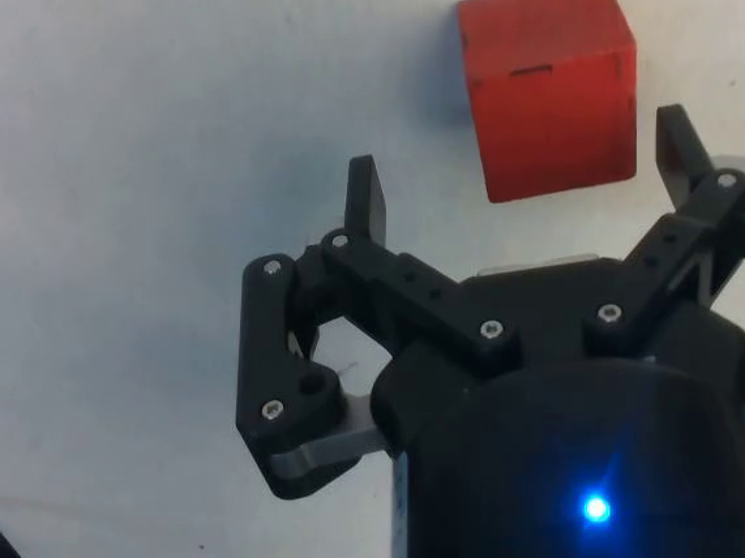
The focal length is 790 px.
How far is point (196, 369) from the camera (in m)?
0.40
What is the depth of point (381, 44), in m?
0.28
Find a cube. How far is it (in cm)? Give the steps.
Position in the image: (547, 85)
Endpoints: (469, 102), (635, 71)
Apparent size = sqrt((635 - 469)^2 + (102 - 71)^2) = 169 px
Physical size: about 4.9 cm
Depth = focal length * physical size / apparent size = 790 * 4.9 / 169 = 22.9 cm
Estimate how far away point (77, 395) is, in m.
0.42
